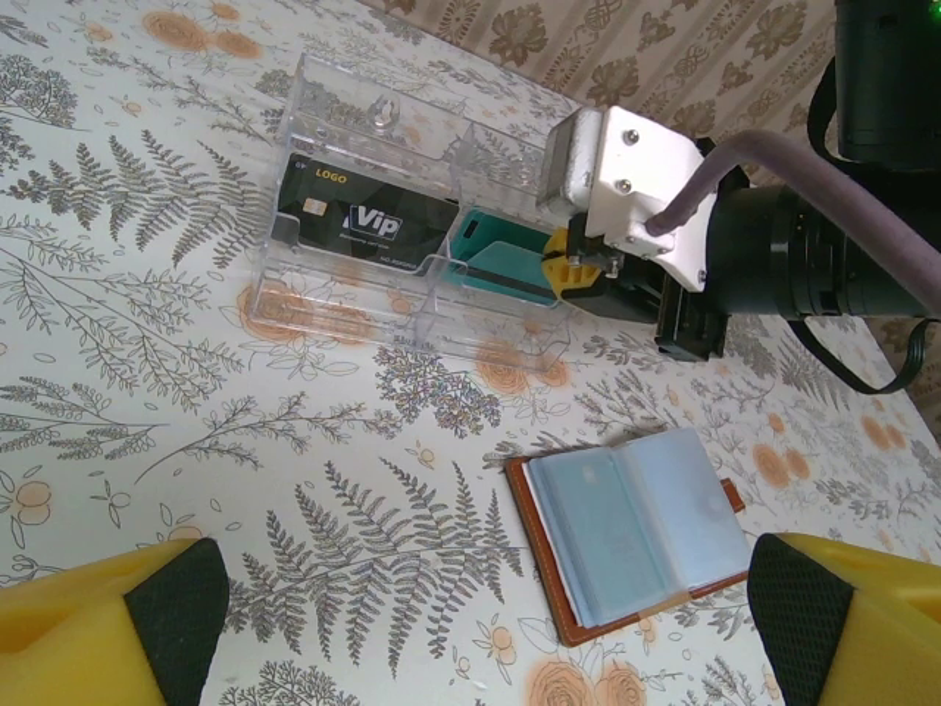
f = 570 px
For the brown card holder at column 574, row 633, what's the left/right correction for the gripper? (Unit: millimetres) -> 49 millimetres right, approximately.
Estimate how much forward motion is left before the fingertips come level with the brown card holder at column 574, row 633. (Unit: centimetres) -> Approximately 13.4 centimetres.
